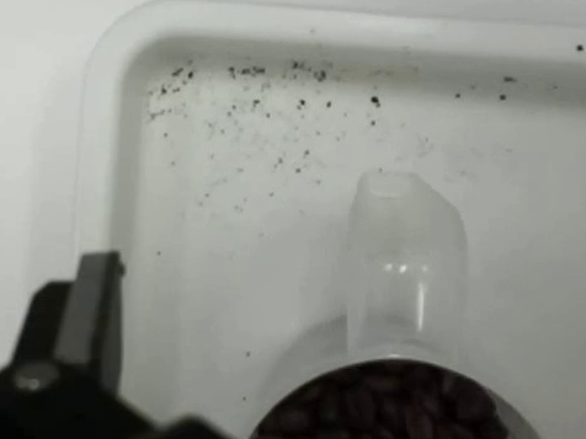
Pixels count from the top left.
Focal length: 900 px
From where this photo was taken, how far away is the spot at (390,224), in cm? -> I'd estimate 30.3 centimeters.
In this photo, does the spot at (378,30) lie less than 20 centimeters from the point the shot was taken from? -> No.
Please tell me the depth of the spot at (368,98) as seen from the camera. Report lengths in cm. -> I'd say 29.9 centimeters.
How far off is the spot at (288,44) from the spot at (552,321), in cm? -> That's roughly 12.3 centimeters.
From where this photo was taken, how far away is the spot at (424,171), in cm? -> That's 30.0 centimeters.
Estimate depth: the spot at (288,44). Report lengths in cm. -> 28.0 centimeters.
